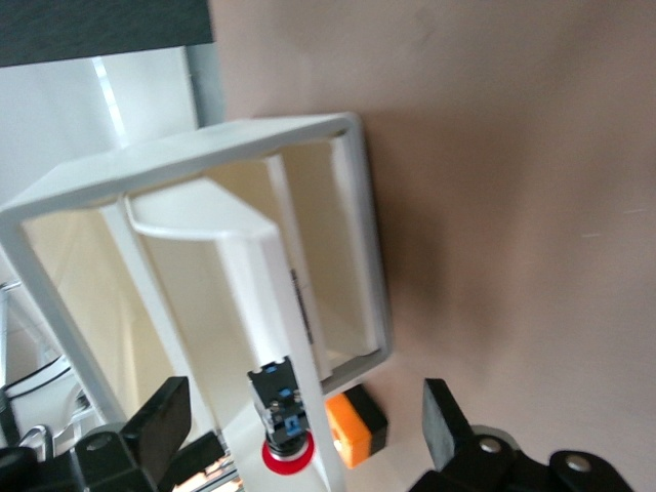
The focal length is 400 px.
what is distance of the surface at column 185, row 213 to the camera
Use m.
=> 0.26 m
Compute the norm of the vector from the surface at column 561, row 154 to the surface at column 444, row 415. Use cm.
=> 17 cm
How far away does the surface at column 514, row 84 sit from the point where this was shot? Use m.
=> 0.23 m
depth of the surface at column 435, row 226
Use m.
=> 0.33 m
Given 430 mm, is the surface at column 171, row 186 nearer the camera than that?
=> yes
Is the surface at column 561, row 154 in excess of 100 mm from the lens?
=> yes
